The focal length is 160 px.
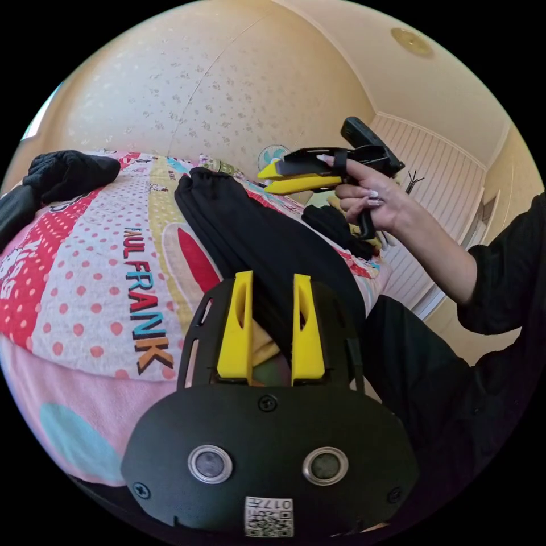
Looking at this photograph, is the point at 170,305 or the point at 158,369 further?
the point at 170,305

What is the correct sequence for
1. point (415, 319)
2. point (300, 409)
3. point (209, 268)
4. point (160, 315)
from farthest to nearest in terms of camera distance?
point (415, 319), point (209, 268), point (160, 315), point (300, 409)

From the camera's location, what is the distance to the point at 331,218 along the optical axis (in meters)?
0.770

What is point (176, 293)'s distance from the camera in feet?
0.475

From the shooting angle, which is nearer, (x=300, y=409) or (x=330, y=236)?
(x=300, y=409)

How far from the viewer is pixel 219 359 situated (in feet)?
0.215

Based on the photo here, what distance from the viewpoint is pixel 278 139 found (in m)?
1.507

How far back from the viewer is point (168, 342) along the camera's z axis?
0.108 metres

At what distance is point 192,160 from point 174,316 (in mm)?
1784

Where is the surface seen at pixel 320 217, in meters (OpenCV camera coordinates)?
(0.239, -0.325, 0.803)

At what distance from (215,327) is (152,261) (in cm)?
14.5

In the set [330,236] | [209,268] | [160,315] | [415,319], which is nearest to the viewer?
[160,315]

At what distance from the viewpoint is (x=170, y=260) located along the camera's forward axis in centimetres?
17.2

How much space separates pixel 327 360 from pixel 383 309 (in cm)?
51.4

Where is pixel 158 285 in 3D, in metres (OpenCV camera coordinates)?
(-0.120, 0.007, 0.139)

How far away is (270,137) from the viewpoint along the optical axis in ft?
4.736

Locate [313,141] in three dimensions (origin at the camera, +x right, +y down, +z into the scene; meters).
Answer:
(0.528, -1.940, 1.741)

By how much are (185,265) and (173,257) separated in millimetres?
20

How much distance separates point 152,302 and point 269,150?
1.918 m

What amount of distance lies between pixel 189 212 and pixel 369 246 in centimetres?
86.5

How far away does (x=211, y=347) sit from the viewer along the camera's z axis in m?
0.069

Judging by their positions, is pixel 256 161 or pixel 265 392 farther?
pixel 256 161

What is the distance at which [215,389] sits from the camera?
4.9cm
